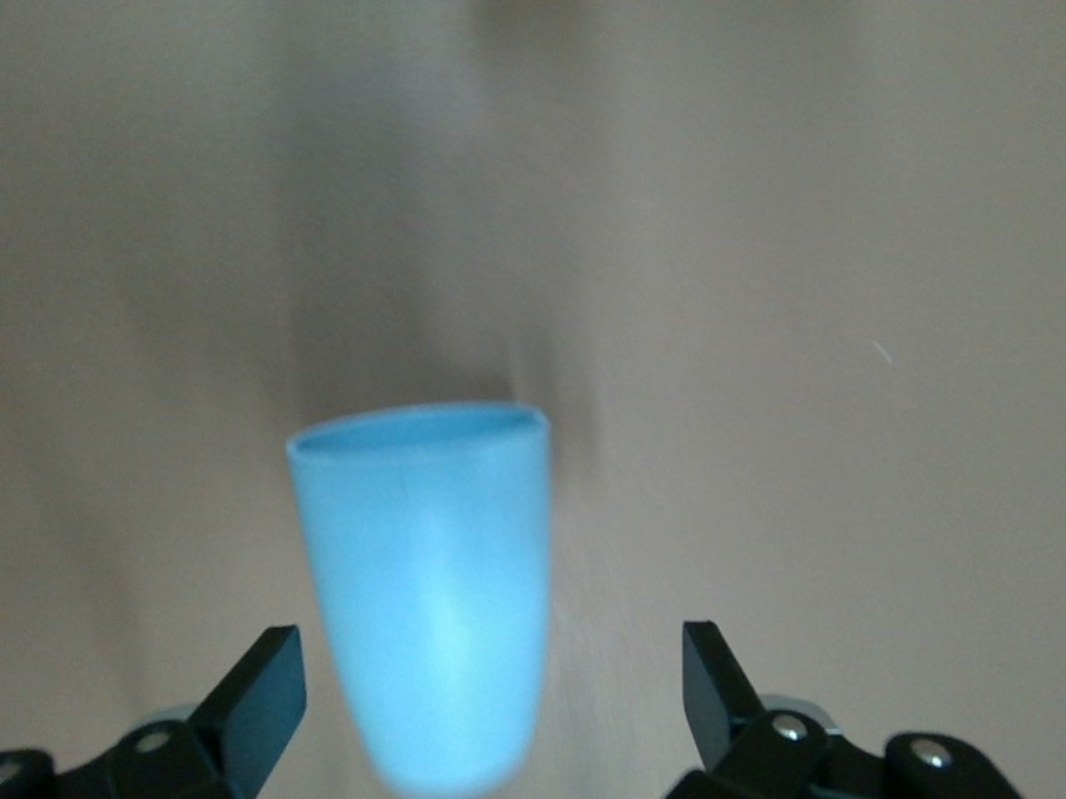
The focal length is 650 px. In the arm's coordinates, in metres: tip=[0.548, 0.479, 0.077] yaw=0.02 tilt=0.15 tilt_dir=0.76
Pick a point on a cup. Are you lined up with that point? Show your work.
Cup: at (430, 583)
Where the gripper would land: (492, 621)
Offset right in the picture ≈ -0.017 m
Offset up in the picture ≈ 0.012 m
Picture right, in the arm's axes = (cos(yaw), sin(yaw)) = (cos(0.02), sin(0.02)) = (1.000, 0.020)
Picture up, in the arm's axes = (-sin(yaw), cos(yaw)) = (-0.020, 1.000)
Move = offset right × picture right + offset up × picture up = -0.017 × (1.000, 0.020) + 0.012 × (-0.020, 1.000) = (-0.017, 0.012) m
Goal = tip + move = (0.548, 0.479) + (-0.017, 0.012) = (0.531, 0.491) m
Length of the move = √((-0.017)² + 0.012²) = 0.021 m
Lined up (within 0.02 m)? 0.021 ≥ 0.02, so no
